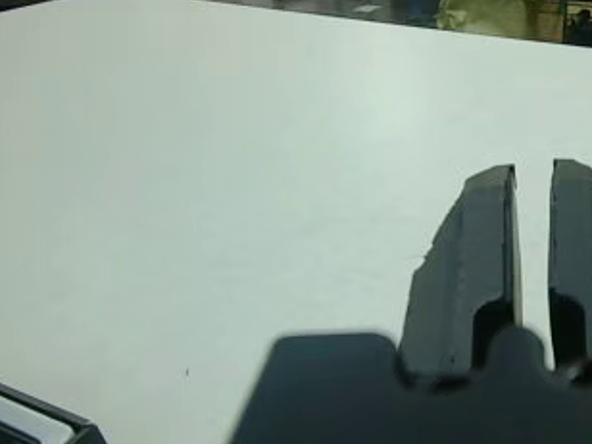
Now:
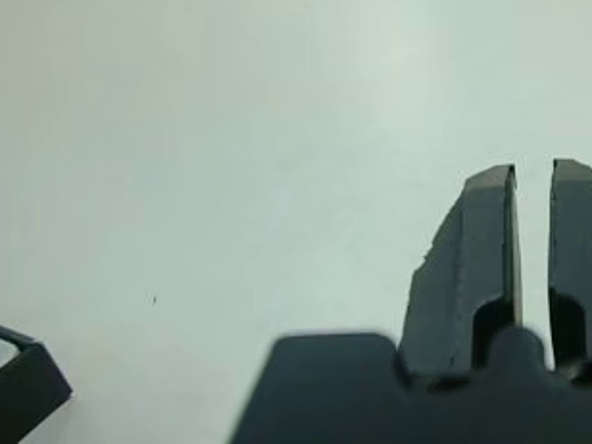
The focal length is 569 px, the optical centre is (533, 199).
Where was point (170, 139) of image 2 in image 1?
[191, 202]
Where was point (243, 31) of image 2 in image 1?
[256, 86]
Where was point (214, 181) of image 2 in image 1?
[236, 248]
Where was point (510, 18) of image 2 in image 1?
[511, 77]
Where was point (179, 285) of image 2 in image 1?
[209, 357]
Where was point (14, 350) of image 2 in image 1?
[69, 431]
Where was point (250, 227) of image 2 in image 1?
[273, 297]
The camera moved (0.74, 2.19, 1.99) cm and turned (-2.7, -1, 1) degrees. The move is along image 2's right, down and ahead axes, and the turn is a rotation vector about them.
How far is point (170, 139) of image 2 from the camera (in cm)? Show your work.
Same point in image 1: (191, 202)
Lens distortion: small
With the camera's turn undone = (191, 202) rotated by (2.7, 1, -1) degrees = (204, 181)
Shift in y = 181 - 139 = 42 px
Pixels from centre = 181 - 199 = -18 px
Depth = (focal length × move down - pixels from centre × move ahead) / shift = (569 × 2.19 - (-18) × 1.99) / 42 = (1246.11 - (-35.82)) / 42 = 1281.93 / 42 = 30.5 cm
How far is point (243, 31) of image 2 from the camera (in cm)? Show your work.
Same point in image 1: (256, 86)
Lens distortion: small
With the camera's turn undone = (256, 86) rotated by (2.7, 1, -1) degrees = (263, 64)
Shift in y = 64 - 31 = 33 px
Pixels from centre = 64 - 199 = -135 px
Depth = (focal length × move down - pixels from centre × move ahead) / shift = (569 × 2.19 - (-135) × 1.99) / 33 = (1246.11 - (-268.65)) / 33 = 1514.76 / 33 = 45.9 cm
